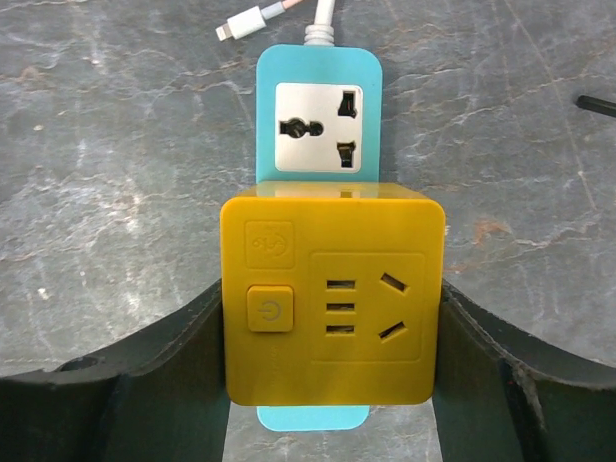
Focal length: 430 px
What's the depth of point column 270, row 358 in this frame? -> 117 mm.
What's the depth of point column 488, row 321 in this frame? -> 96 mm.
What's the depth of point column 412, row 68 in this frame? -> 195 mm.
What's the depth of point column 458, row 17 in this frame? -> 193 mm.
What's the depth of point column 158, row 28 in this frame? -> 191 mm.
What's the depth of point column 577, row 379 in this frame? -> 58 mm.
